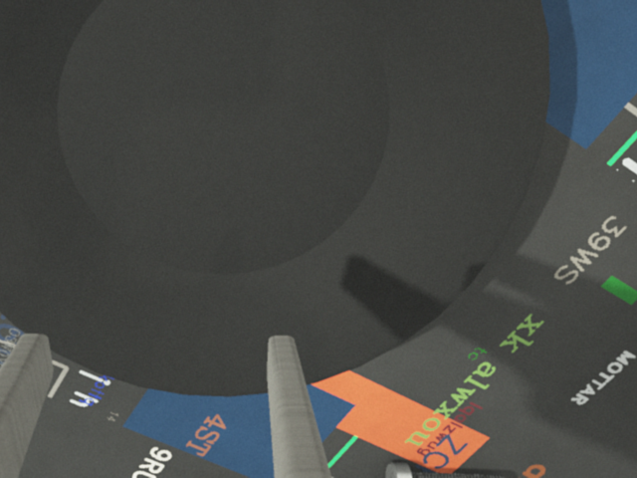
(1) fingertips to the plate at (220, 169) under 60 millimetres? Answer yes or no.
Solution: No.
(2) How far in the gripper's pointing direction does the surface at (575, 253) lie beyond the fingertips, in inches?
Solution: 4.2 inches.
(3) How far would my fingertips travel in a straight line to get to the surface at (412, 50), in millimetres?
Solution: 128 millimetres.
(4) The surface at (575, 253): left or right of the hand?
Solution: Right.
